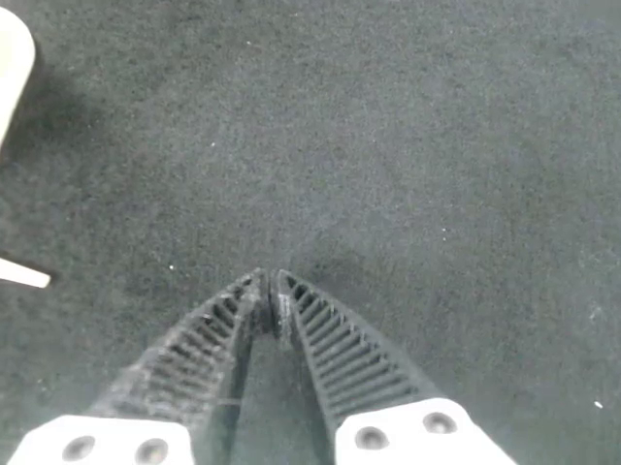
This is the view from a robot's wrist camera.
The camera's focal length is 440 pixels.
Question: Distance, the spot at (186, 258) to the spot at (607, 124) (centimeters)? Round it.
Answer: 18

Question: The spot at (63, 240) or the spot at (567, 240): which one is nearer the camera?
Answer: spot at (63, 240)

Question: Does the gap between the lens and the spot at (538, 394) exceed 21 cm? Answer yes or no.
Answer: no

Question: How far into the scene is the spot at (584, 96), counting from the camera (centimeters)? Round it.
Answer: 18

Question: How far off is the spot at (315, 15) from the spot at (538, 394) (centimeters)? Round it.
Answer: 16

